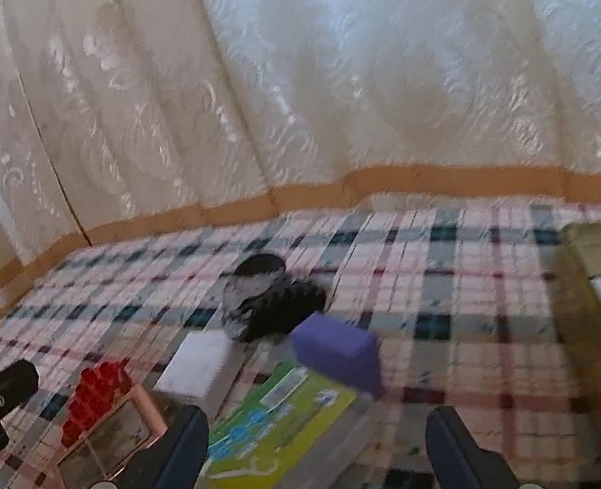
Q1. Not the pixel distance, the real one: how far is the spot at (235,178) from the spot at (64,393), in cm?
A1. 26.1

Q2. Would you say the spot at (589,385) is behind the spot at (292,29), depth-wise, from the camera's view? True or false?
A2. False.

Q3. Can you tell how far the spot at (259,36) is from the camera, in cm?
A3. 30.5

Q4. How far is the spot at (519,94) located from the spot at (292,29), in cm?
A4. 19.7

